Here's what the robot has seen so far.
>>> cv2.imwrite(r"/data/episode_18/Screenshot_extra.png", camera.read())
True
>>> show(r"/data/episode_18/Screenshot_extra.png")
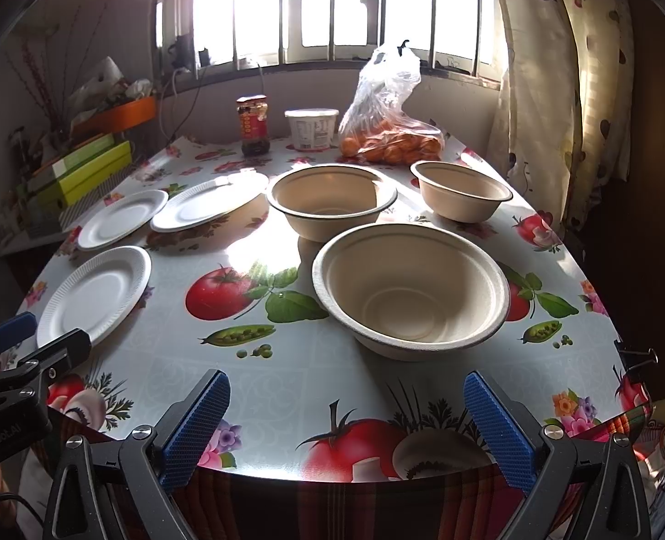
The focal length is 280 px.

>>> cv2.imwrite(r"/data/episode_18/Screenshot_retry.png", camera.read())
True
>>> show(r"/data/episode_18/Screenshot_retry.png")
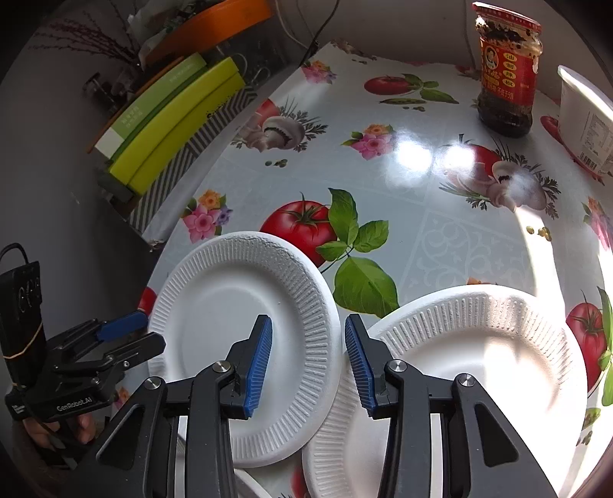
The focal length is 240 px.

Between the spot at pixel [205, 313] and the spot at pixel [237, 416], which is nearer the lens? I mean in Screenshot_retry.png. spot at pixel [237, 416]
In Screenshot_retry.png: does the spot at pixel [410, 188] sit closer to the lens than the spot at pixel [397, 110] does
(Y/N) Y
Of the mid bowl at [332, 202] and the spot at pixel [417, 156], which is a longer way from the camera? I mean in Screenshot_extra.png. spot at pixel [417, 156]
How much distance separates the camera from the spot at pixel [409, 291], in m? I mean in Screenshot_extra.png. 0.224
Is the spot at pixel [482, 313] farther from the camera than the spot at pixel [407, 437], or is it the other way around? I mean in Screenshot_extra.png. spot at pixel [482, 313]
